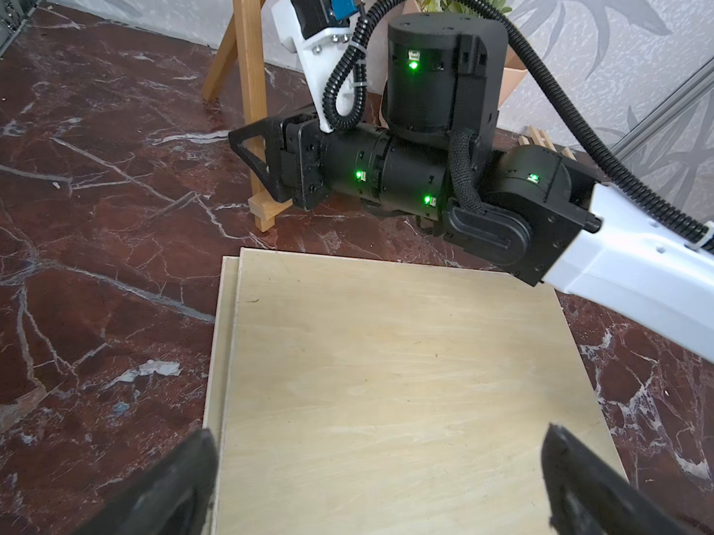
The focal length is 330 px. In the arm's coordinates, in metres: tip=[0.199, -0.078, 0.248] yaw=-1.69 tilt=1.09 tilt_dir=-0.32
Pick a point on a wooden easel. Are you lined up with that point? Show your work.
Wooden easel: at (241, 38)
Going straight down, the gripper lands at: (279, 474)
Error right in the picture ≈ -0.100 m
Error up in the picture ≈ 0.300 m
Picture right, in the arm's axes = (cos(yaw), sin(yaw)) = (cos(-1.69), sin(-1.69)) = (-0.119, -0.993)
Picture up, in the arm's axes = (-sin(yaw), cos(yaw)) = (0.993, -0.119)
Move = error right × picture right + error up × picture up = -0.100 × (-0.119, -0.993) + 0.300 × (0.993, -0.119) = (0.310, 0.064) m
Target = tip + move = (0.199, -0.078) + (0.310, 0.064) = (0.509, -0.014) m
Distance to move = √(0.310² + 0.064²) = 0.317 m
Lined up (within 0.02 m)? 0.317 ≥ 0.02, so no
